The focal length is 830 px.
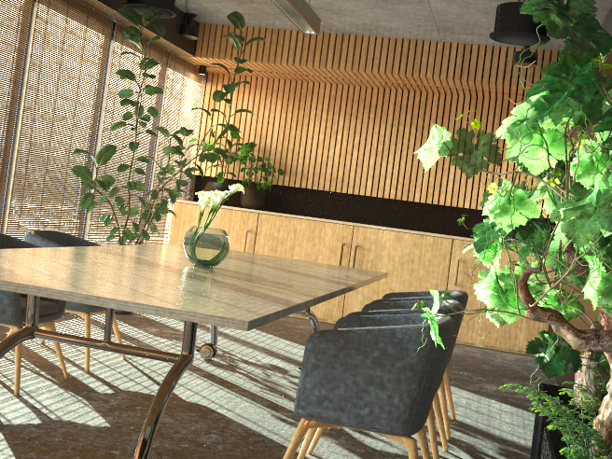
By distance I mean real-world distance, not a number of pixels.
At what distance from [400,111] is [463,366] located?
153 inches

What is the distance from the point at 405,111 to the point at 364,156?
82 cm

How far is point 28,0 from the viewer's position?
7060mm

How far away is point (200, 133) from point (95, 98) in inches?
120

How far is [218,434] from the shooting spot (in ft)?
16.0

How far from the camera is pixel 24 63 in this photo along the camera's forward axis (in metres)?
7.14

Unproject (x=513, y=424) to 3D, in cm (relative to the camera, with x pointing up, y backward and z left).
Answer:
(-142, -611, -151)

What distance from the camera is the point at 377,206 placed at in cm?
1100

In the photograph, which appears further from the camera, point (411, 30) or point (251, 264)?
point (411, 30)

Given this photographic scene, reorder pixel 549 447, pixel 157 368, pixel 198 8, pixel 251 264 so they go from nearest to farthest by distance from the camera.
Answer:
pixel 549 447 → pixel 251 264 → pixel 157 368 → pixel 198 8

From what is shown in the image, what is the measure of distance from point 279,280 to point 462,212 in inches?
246

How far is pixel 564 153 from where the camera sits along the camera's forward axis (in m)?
1.43

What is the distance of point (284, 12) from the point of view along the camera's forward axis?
646 centimetres

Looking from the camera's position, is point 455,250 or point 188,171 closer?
point 188,171

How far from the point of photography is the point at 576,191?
1.21m

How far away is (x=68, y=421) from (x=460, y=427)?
8.72 ft

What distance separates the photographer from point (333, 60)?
985 centimetres

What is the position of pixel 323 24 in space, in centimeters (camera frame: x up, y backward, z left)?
(236, -942, -20)

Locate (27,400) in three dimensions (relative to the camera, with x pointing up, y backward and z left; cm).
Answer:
(-103, -507, 169)

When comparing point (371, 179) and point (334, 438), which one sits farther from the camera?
point (371, 179)

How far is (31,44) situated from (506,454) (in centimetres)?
515

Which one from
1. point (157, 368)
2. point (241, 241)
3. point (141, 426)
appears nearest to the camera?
point (141, 426)

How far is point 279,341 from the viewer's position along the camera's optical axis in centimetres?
843
